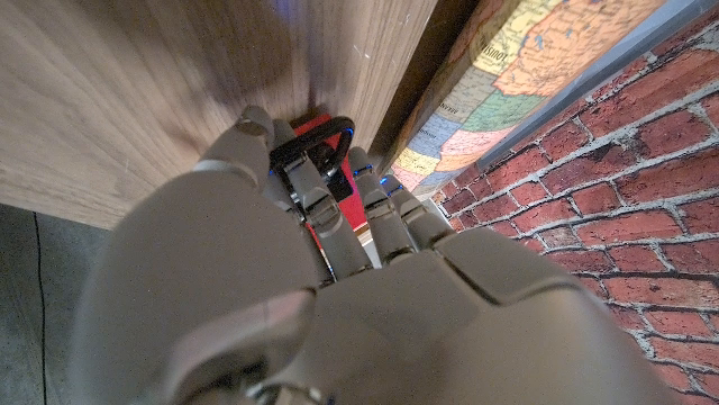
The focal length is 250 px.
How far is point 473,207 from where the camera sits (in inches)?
36.68

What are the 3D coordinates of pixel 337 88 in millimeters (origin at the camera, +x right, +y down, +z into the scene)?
(-14, -91, 202)

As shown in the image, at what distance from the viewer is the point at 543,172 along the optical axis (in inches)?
25.66

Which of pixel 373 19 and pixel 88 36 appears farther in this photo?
pixel 373 19

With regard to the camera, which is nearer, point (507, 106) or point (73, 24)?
point (73, 24)

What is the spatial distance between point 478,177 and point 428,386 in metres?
0.904

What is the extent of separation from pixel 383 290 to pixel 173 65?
5.26 inches

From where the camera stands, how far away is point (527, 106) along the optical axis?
200mm

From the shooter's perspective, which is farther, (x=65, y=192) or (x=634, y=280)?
(x=634, y=280)

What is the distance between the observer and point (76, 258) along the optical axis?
2.575 feet

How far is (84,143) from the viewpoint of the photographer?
0.406ft

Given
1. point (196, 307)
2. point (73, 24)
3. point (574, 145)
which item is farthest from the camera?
point (574, 145)

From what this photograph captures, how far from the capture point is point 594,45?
14.7cm

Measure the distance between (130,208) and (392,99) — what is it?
0.256 meters

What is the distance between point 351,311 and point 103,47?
13.0 cm

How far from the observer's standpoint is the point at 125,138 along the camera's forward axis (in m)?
0.134

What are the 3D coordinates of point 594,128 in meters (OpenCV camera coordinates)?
(0.503, -0.156, 0.518)

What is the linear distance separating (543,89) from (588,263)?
709 millimetres

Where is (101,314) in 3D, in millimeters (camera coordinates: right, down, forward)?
(-41, 16, 40)

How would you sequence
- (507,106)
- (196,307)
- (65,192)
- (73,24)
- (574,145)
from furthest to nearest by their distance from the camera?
(574,145)
(507,106)
(65,192)
(73,24)
(196,307)

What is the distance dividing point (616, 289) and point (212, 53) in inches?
35.85

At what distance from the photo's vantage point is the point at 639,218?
514mm

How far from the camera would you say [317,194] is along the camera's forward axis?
0.131 m
